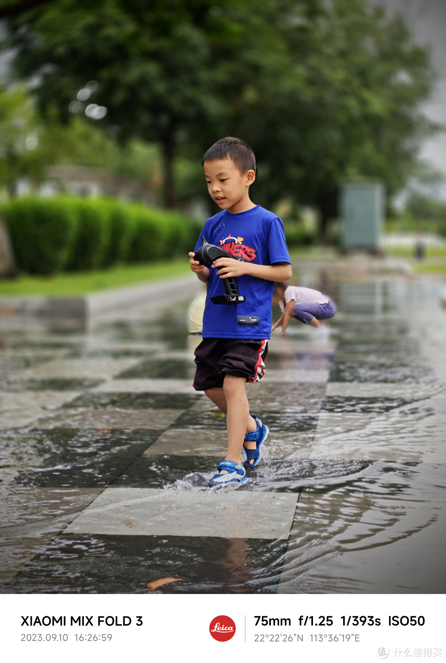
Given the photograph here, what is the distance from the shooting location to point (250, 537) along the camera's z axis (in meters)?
3.50

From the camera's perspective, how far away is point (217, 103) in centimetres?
3148

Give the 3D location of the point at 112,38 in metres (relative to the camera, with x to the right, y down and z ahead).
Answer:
(-3.58, -9.47, 29.58)

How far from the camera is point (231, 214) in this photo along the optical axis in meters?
4.25

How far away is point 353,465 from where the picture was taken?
15.2ft

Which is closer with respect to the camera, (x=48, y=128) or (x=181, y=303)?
(x=181, y=303)

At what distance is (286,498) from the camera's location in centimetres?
404

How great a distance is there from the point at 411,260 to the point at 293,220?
37.0 m

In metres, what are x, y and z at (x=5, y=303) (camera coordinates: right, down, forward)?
(-3.37, -0.43, 14.18)

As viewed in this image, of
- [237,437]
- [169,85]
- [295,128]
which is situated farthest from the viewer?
[295,128]

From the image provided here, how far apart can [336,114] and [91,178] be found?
38.8 m

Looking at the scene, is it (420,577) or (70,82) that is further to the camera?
(70,82)

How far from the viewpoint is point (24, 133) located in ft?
180

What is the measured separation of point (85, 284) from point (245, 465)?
47.0 feet

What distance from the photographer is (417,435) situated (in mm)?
5320

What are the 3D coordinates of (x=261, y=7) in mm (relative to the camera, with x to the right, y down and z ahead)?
(1386, -11760, 33219)

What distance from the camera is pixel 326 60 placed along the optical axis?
36781 millimetres

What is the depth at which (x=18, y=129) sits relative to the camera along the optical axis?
178ft

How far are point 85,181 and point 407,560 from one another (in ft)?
231

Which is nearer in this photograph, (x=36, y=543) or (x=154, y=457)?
(x=36, y=543)

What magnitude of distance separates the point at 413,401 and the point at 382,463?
72.7 inches

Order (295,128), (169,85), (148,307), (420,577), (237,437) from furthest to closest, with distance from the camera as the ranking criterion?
1. (295,128)
2. (169,85)
3. (148,307)
4. (237,437)
5. (420,577)

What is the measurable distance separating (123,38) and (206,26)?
6.26 feet
